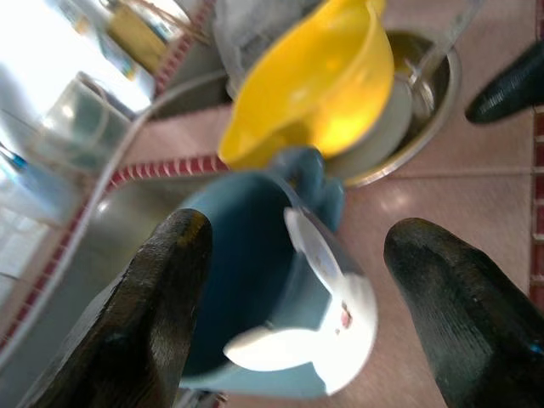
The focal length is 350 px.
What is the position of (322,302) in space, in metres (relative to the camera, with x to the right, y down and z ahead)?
(0.017, 0.035, 0.119)

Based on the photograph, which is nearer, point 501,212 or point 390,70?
point 501,212

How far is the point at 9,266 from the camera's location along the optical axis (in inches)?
17.94

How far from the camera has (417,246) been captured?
0.275 ft

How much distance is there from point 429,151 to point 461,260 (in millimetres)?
159

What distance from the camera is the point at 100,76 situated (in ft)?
1.531

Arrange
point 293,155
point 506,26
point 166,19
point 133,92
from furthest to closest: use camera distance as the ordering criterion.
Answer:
1. point 166,19
2. point 133,92
3. point 506,26
4. point 293,155

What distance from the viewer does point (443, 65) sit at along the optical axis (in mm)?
209

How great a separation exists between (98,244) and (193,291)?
429 mm

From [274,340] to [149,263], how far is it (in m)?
0.056

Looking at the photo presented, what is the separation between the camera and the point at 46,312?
0.408 meters

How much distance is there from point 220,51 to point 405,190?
48.6cm

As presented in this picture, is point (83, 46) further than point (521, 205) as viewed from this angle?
Yes

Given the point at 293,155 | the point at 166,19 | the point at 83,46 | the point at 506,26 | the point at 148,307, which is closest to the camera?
the point at 148,307

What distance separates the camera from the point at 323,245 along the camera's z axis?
126mm

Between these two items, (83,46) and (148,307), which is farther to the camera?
(83,46)

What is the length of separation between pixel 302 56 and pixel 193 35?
418 millimetres

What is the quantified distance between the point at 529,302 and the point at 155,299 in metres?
0.067

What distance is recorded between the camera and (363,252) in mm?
201

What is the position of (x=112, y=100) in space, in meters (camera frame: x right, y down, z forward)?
(-0.234, -0.149, 0.490)

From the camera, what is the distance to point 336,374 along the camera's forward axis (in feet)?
0.451

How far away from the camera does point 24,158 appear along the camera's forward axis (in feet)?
1.381

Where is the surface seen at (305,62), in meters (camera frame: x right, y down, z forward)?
(0.024, -0.107, 0.258)
